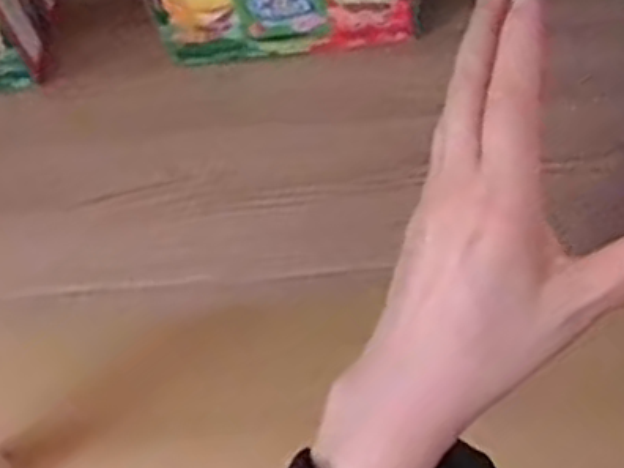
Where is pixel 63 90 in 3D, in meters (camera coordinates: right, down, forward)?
(-0.137, -0.080, 0.567)

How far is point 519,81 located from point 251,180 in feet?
0.724

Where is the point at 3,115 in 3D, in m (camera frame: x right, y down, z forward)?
(-0.166, -0.065, 0.558)

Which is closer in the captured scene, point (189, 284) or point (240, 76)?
point (189, 284)

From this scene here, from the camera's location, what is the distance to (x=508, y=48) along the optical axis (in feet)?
1.137

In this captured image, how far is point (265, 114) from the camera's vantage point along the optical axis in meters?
0.552

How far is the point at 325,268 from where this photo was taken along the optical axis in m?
0.498

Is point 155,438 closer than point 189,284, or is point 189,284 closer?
point 189,284

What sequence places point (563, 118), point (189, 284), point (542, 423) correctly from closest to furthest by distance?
point (189, 284) → point (563, 118) → point (542, 423)

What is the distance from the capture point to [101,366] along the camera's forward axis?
2.616 ft

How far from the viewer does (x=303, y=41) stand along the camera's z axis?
55.8cm

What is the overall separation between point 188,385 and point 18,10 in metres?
0.344

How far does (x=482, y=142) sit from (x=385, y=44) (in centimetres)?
22.2

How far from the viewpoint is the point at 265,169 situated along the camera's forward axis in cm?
53.6

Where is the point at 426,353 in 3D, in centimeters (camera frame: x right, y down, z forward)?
(3.9, 4.1, 33.4)

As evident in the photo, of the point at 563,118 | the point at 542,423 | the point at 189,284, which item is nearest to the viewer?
the point at 189,284

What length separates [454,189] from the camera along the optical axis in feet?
1.141

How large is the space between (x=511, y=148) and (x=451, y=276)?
49mm

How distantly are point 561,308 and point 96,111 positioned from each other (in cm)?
31.2

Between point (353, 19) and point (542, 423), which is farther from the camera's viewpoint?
point (542, 423)

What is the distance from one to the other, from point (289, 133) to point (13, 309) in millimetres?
167

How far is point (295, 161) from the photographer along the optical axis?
536mm

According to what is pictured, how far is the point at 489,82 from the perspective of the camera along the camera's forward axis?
0.351 meters
